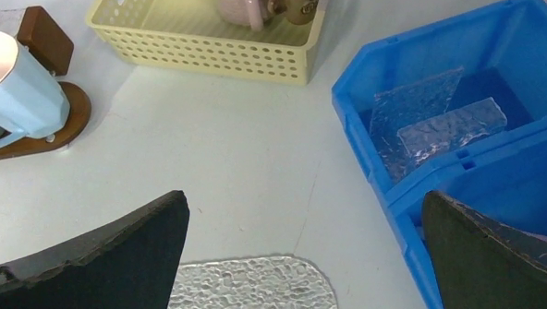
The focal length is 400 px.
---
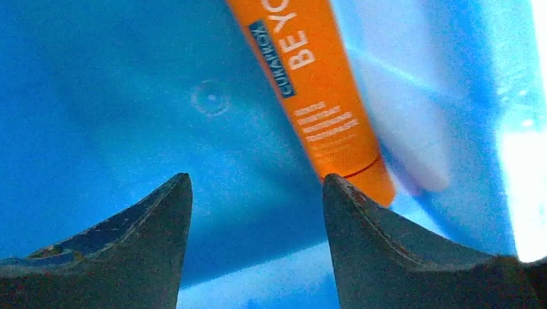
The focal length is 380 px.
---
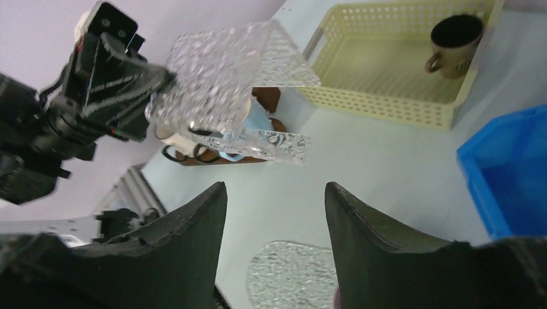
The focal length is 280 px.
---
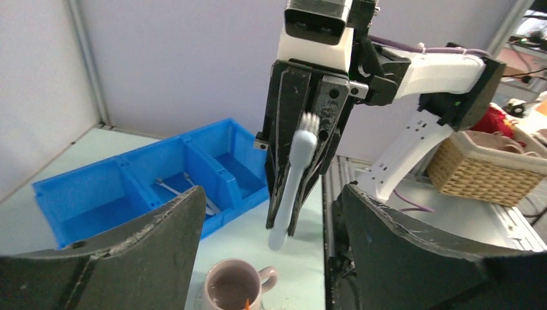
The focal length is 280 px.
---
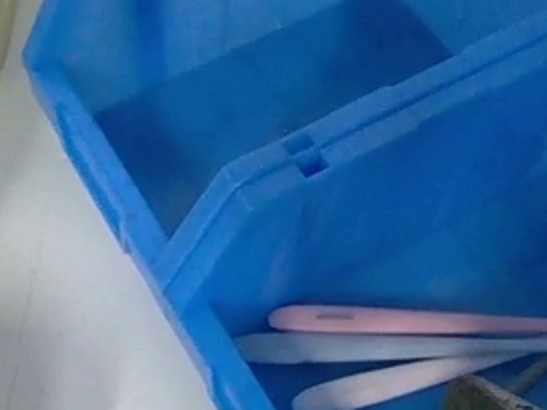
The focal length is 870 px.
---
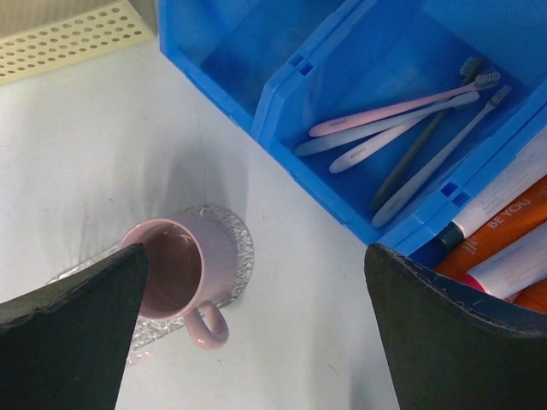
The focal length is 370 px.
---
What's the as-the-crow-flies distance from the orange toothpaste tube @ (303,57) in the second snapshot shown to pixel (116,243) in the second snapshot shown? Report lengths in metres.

Approx. 0.098 m.

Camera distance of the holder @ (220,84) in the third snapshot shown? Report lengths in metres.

Approx. 0.190 m.

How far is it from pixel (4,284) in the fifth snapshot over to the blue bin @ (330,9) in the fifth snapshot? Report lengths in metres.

Approx. 0.247 m.

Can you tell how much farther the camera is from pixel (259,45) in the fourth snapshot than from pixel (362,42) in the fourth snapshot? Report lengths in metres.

Approx. 0.434 m.

